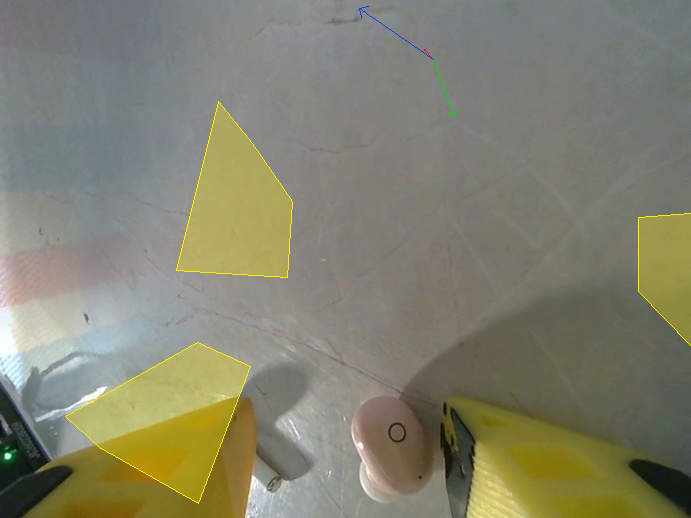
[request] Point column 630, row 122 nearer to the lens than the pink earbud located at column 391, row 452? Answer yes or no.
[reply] yes
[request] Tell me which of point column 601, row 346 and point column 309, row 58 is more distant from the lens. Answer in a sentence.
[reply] Point column 309, row 58, it's more distant.
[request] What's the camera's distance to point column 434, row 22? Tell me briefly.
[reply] 7.7 centimetres or so.
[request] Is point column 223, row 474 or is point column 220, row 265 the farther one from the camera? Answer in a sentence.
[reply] The farther one is point column 220, row 265.
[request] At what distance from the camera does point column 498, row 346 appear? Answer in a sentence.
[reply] I'd estimate 8.3 centimetres.
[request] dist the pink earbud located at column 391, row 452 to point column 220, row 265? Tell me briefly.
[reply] Estimated: 7.7 centimetres.
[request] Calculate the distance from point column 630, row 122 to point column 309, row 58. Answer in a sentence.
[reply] I'd say 6.6 centimetres.
